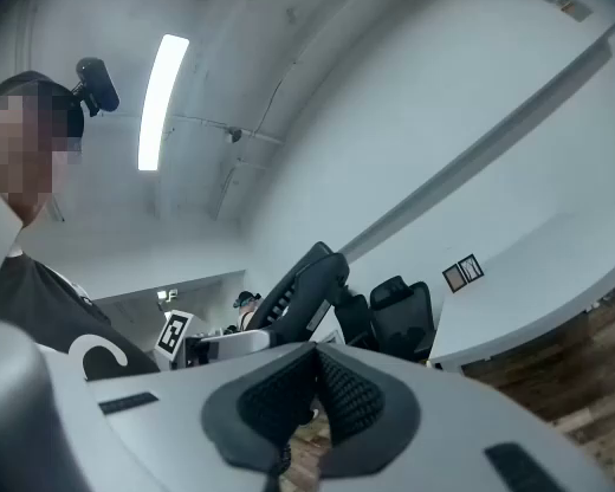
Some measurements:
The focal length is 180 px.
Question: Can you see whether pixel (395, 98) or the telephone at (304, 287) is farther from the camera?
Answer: The farther one is pixel (395, 98).

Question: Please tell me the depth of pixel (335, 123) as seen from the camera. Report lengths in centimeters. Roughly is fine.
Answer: It's about 156 cm away.

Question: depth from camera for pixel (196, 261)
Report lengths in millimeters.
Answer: It's 2349 mm away.

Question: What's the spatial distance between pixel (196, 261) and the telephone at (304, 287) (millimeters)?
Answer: My estimate is 2669 mm.

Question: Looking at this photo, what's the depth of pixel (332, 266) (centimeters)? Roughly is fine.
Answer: Around 19 cm.

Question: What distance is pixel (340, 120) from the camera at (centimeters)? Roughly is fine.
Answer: Around 152 cm.

